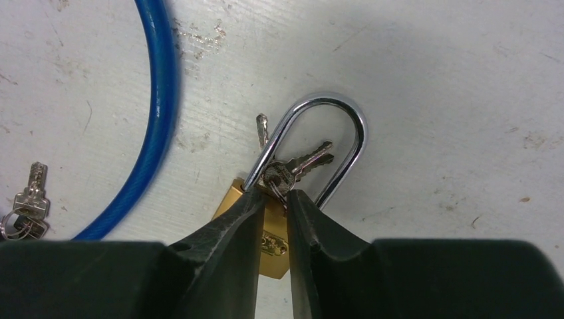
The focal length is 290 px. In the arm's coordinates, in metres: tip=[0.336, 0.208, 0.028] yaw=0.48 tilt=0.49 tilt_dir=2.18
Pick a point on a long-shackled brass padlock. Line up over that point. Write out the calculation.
Long-shackled brass padlock: pixel (275, 248)
Where the gripper would land: (275, 182)
Offset right in the image ≈ 0.000 m
Offset up in the image ≈ -0.041 m
Image right, in the arm's axes = (cos(yaw), sin(yaw)) = (cos(0.48), sin(0.48)) = (0.887, 0.462)
Image up, in the arm's axes = (-sin(yaw), cos(yaw)) = (-0.462, 0.887)
Move = offset right × image right + offset up × image up = 0.000 × (0.887, 0.462) + (-0.041) × (-0.462, 0.887) = (0.019, -0.036) m
Goal = tip + move = (0.336, 0.208) + (0.019, -0.036) = (0.355, 0.172) m
Length of the move = √(0.019² + (-0.036)²) = 0.041 m
Lined up already (within 0.02 m)? 0.041 ≥ 0.02, so no
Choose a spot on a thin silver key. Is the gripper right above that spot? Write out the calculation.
Thin silver key: pixel (30, 201)
Where the gripper would land: (275, 182)
Offset right in the image ≈ -0.158 m
Offset up in the image ≈ -0.022 m
Image right, in the arm's axes = (cos(yaw), sin(yaw)) = (cos(0.48), sin(0.48)) = (0.887, 0.462)
Image up, in the arm's axes = (-sin(yaw), cos(yaw)) = (-0.462, 0.887)
Move = offset right × image right + offset up × image up = -0.158 × (0.887, 0.462) + (-0.022) × (-0.462, 0.887) = (-0.130, -0.093) m
Goal = tip + move = (0.336, 0.208) + (-0.130, -0.093) = (0.206, 0.115) m
Length of the move = √((-0.130)² + (-0.093)²) = 0.160 m
Lined up (within 0.02 m)? 0.160 ≥ 0.02, so no
